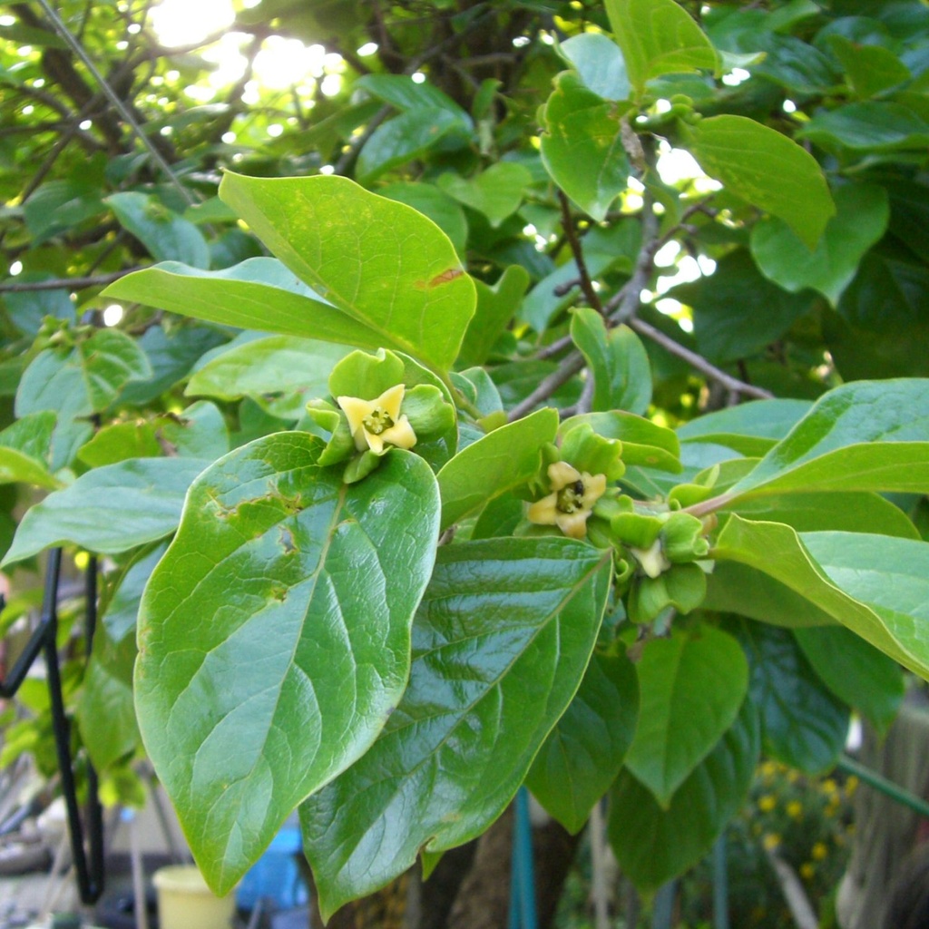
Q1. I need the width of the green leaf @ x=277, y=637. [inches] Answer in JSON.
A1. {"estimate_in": 2.9}

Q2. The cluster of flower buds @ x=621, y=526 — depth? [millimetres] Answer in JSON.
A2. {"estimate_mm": 398}

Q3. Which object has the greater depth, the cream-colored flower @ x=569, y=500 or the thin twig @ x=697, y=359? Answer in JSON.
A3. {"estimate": "thin twig"}

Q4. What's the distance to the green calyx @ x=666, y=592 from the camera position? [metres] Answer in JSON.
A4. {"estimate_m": 0.395}

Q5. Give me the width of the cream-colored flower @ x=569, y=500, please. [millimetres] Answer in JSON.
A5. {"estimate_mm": 20}

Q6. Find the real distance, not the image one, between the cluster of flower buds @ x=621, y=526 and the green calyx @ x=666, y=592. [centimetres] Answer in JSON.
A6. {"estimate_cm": 2.4}

